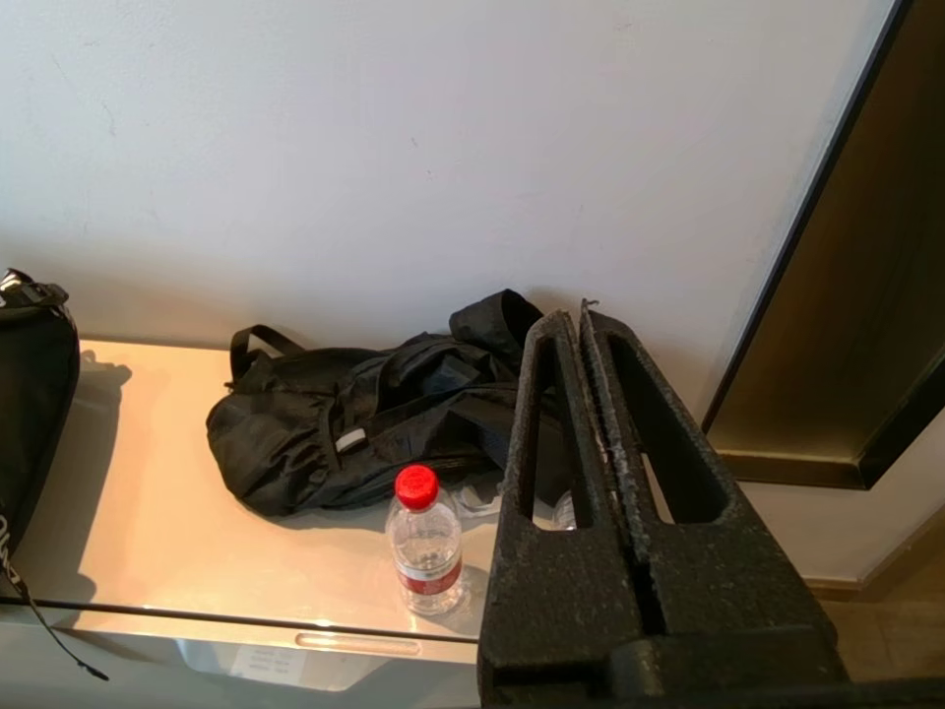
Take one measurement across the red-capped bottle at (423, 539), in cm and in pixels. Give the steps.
True size ≈ 6.0 cm
Edges: (391, 548), (460, 530)
Size in the image = √((460 − 391)² + (548 − 530)²) = 71 px
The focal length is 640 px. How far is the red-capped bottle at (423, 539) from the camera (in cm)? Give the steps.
Distance from the camera = focal length × true size ÷ size in the image = 640 × 6.0 ÷ 71 = 54.1 cm
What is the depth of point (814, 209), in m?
0.627
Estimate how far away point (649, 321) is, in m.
0.776
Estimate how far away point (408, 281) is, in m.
0.765
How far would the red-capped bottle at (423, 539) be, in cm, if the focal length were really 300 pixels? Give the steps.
Distance from the camera = focal length × true size ÷ size in the image = 300 × 6.0 ÷ 71 = 25.4 cm
